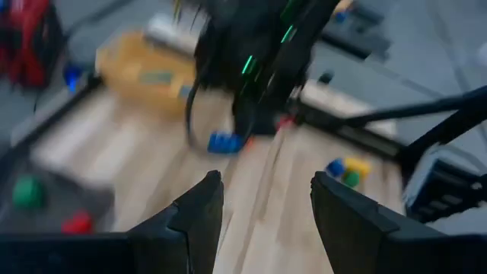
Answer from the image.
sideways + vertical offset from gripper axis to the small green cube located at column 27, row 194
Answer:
31.9 cm to the left, 13.6 cm down
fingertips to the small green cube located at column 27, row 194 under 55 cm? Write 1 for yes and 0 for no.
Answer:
1
